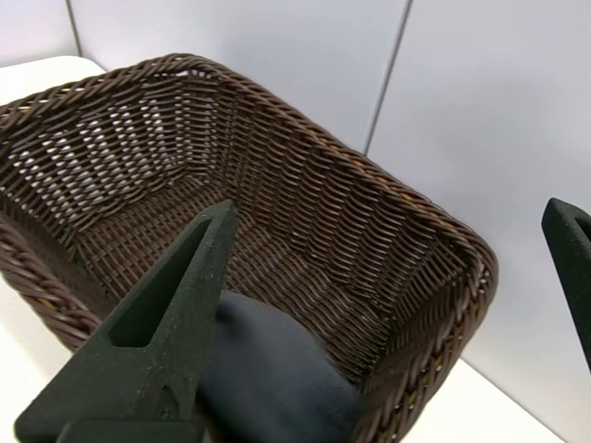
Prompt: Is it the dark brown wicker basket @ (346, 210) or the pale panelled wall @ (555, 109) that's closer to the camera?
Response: The pale panelled wall.

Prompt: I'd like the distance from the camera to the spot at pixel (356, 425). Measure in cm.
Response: About 19.6cm.

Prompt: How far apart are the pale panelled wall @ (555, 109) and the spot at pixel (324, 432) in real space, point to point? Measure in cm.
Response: About 19.4cm.

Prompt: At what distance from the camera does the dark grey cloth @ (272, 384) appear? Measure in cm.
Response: About 20.6cm.

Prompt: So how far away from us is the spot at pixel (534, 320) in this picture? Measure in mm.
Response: About 262mm.

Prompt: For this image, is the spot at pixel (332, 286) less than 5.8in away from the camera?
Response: Nope.

